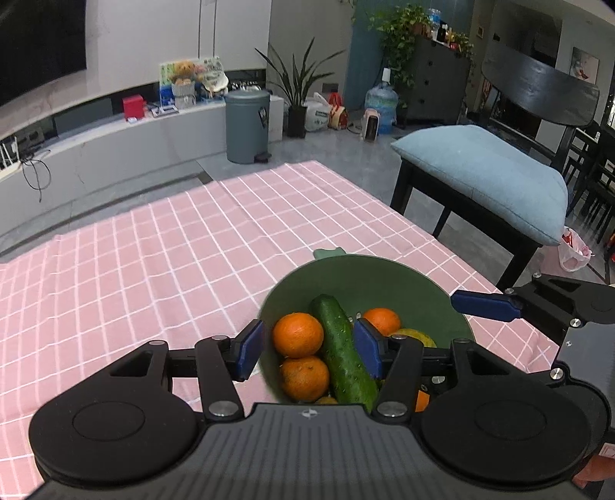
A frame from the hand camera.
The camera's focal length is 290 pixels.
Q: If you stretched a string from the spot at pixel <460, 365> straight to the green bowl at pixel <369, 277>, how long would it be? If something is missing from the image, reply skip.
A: Roughly 22.7 cm.
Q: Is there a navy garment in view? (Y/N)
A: N.
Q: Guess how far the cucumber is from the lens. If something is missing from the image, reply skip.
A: It's 24.6 cm away.
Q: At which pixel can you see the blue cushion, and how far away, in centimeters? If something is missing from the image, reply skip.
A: <484, 177>, 48.8 cm
